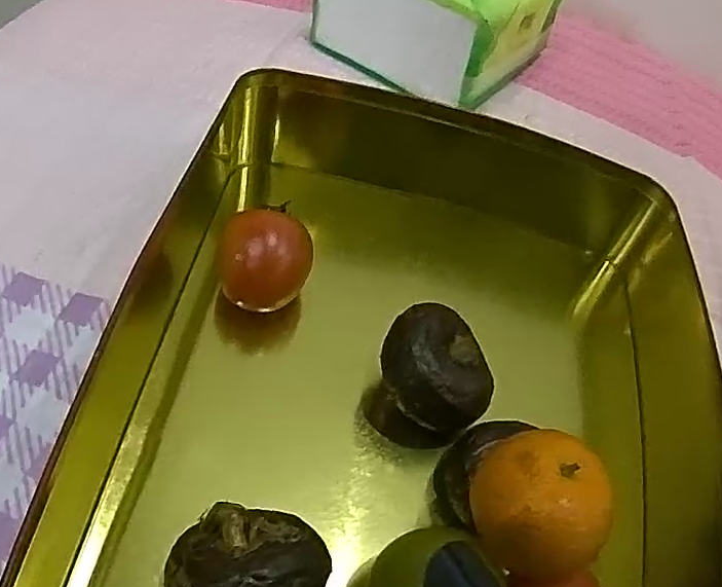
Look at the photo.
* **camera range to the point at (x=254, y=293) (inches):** 7.8
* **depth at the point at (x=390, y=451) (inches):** 7.5
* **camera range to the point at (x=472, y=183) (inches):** 9.9
